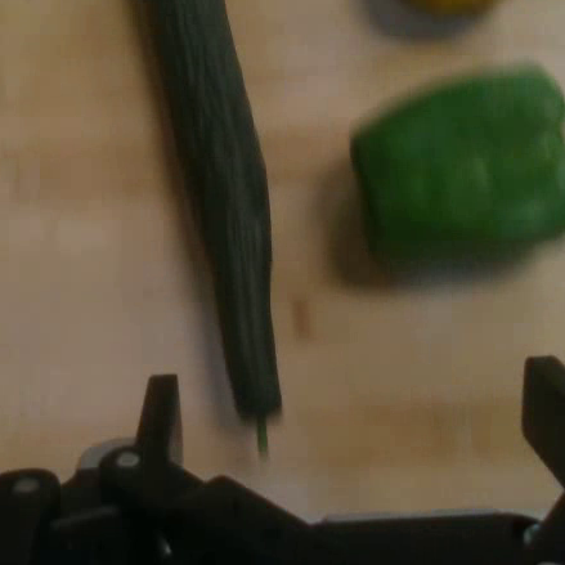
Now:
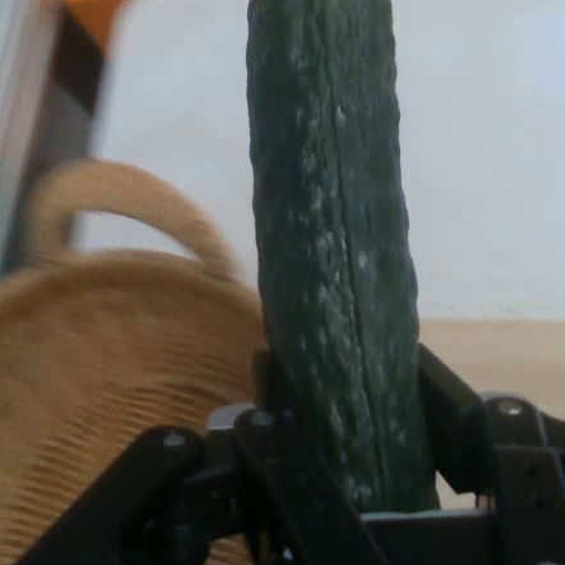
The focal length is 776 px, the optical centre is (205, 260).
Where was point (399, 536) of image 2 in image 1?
on the gripper
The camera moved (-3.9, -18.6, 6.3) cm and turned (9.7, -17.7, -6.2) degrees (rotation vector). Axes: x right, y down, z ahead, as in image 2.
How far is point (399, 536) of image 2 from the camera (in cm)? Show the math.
In image 1: it moves with the camera, so can't triangulate
Estimated depth ≈ 11.1 cm
